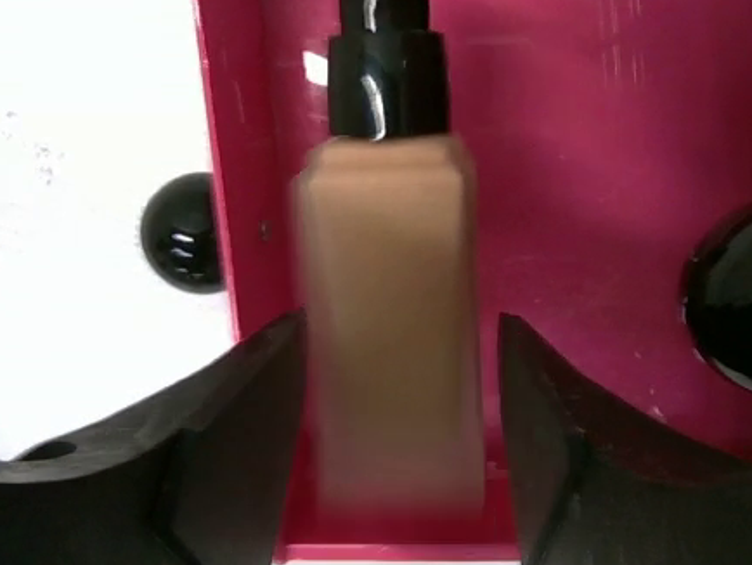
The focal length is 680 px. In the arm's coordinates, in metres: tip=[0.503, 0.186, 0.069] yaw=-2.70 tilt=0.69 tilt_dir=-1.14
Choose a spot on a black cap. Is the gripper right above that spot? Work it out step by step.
Black cap: at (388, 78)
Spot straight below the gripper: (399, 330)
Error right in the image ≈ -0.002 m
Error up in the image ≈ 0.053 m
Image right, in the arm's axes = (cos(yaw), sin(yaw)) = (cos(-2.70), sin(-2.70)) = (-0.904, -0.427)
Image up, in the arm's axes = (-sin(yaw), cos(yaw)) = (0.427, -0.904)
Move = error right × image right + error up × image up = -0.002 × (-0.904, -0.427) + 0.053 × (0.427, -0.904) = (0.024, -0.047) m
Goal = tip + move = (0.503, 0.186) + (0.024, -0.047) = (0.527, 0.139) m
Distance to move = √(0.024² + (-0.047)²) = 0.053 m
Lined up (within 0.02 m)? 0.053 ≥ 0.02, so no
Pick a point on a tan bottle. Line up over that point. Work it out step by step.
Tan bottle: at (385, 194)
Spot straight below the gripper: (399, 330)
Error right in the image ≈ -0.002 m
Error up in the image ≈ 0.032 m
Image right, in the arm's axes = (cos(yaw), sin(yaw)) = (cos(-2.70), sin(-2.70)) = (-0.904, -0.427)
Image up, in the arm's axes = (-sin(yaw), cos(yaw)) = (0.427, -0.904)
Move = error right × image right + error up × image up = -0.002 × (-0.904, -0.427) + 0.032 × (0.427, -0.904) = (0.015, -0.028) m
Goal = tip + move = (0.503, 0.186) + (0.015, -0.028) = (0.518, 0.158) m
Distance to move = √(0.015² + (-0.028)²) = 0.032 m
Lined up to begin with (within 0.02 m)? 0.032 ≥ 0.02, so no
